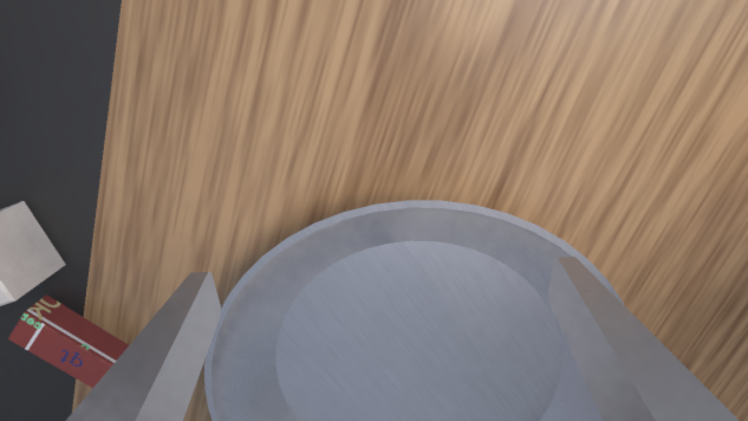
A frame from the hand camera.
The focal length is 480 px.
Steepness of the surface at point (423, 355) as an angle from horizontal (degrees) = 0
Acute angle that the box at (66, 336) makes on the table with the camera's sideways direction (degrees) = 39
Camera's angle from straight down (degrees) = 21
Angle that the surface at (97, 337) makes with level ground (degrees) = 90
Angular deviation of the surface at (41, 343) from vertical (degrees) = 90
